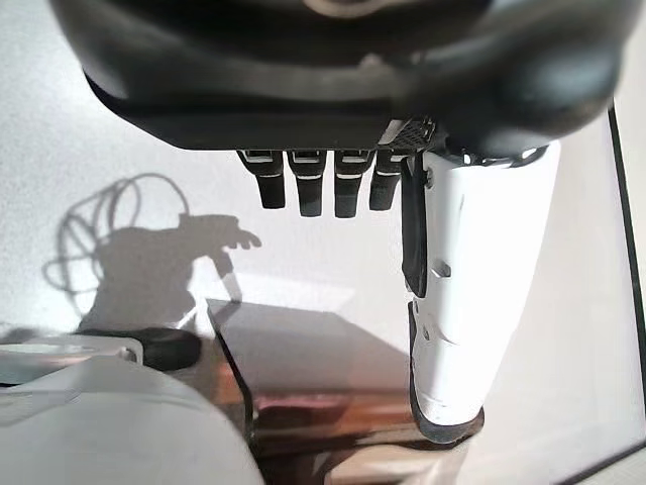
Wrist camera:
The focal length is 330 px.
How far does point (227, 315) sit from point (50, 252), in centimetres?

About 27.3cm apart.

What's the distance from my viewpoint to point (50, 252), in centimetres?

Approximately 47.3cm.

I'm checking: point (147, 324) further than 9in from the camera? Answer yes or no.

yes

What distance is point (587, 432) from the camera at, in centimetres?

108.3cm or so.

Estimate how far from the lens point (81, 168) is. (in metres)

Approximately 0.496m.

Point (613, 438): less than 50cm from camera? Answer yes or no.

no

